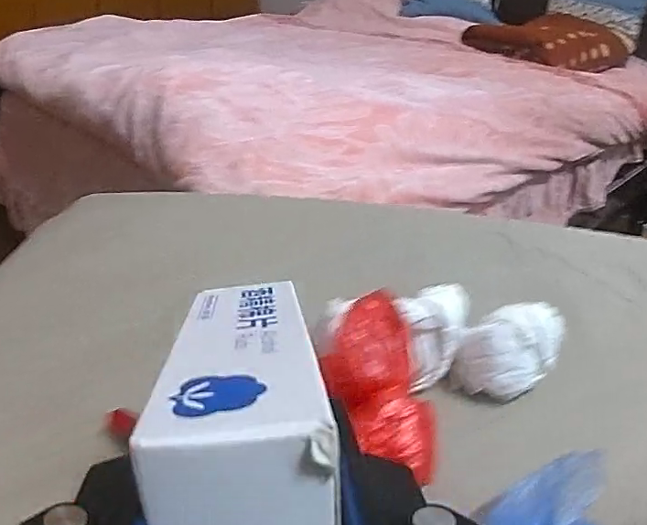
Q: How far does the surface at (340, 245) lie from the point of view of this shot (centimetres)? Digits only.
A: 43.8
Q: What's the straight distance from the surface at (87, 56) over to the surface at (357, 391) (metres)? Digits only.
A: 1.110
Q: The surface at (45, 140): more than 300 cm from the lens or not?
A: No.
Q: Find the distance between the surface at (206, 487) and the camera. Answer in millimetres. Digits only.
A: 75
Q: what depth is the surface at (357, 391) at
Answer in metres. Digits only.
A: 0.230
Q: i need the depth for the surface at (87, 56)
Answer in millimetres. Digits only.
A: 1078
